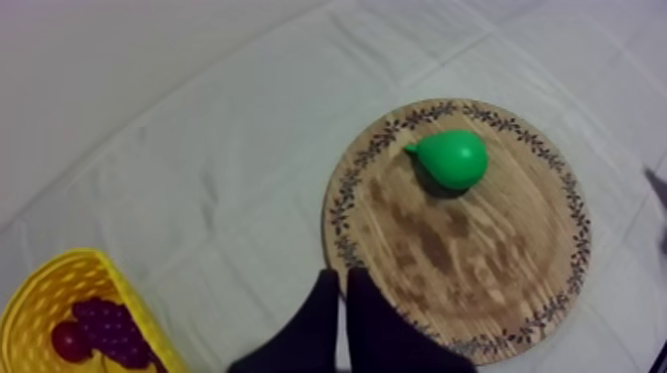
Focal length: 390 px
| the pear at (450, 152) measured width | 2.8in |
| estimated 3D distance, the wooden board at (473, 257) to the small red fruit at (72, 348) | 18.2in |
